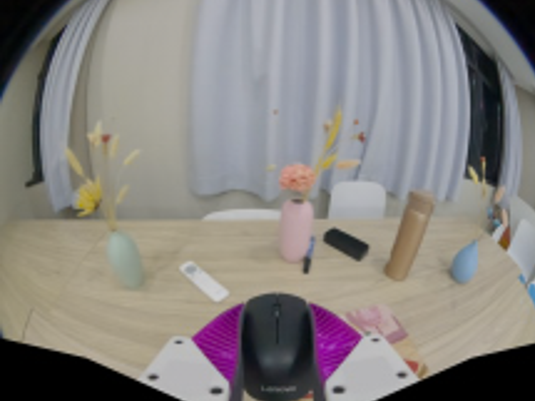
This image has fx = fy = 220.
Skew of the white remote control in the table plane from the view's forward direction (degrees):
49
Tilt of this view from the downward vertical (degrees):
67
